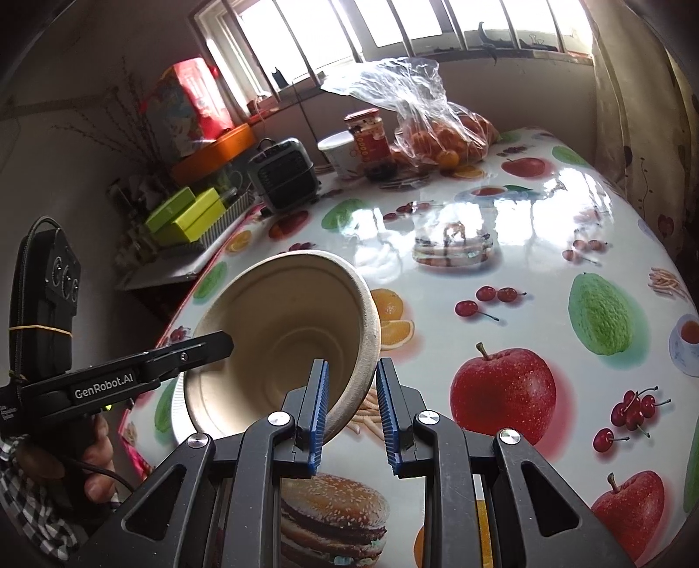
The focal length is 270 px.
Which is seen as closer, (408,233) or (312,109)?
(408,233)

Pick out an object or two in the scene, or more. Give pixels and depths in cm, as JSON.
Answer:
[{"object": "bowls", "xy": [284, 315], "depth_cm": 18.9}]

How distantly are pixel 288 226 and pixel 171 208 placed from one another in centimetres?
36.4

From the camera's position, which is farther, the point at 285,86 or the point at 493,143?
the point at 285,86

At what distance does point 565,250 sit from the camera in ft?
0.71

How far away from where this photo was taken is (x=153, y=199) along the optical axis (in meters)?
0.82

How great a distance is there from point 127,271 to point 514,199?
1273 mm

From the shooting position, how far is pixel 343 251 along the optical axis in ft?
1.14

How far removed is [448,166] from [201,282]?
49.9 cm

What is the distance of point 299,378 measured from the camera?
17.8 cm

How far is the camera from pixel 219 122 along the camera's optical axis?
629 millimetres

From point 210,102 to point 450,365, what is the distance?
2.954ft

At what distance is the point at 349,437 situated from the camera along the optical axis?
18.6 centimetres

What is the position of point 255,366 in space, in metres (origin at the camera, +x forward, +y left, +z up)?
(0.183, 0.068, -0.051)

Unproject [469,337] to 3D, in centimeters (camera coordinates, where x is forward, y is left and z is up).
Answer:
(20.5, -9.9, -3.3)

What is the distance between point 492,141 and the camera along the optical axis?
0.43 meters

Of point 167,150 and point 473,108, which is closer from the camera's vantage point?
point 473,108

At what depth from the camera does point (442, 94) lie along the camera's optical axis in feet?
1.30
